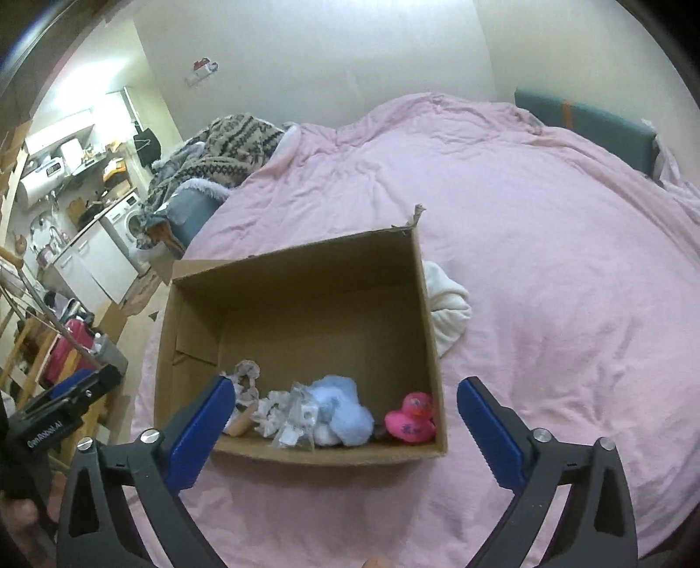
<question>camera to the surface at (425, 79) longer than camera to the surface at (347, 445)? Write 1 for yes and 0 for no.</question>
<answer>1</answer>
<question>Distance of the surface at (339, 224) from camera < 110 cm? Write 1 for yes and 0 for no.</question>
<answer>1</answer>
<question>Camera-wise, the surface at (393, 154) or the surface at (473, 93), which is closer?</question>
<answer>The surface at (393, 154).</answer>
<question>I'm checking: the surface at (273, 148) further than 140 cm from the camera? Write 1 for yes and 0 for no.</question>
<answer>0</answer>
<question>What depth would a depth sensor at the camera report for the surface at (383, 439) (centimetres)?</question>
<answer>23.3 cm.</answer>
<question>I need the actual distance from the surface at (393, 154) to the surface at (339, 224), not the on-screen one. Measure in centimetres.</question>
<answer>53.3 cm.</answer>
